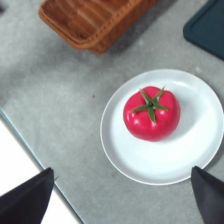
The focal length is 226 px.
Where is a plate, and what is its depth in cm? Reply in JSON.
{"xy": [199, 145], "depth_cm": 32.5}
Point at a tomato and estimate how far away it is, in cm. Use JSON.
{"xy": [152, 115], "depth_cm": 29.9}
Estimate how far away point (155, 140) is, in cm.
32.0
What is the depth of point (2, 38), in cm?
58.4
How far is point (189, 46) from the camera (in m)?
0.393
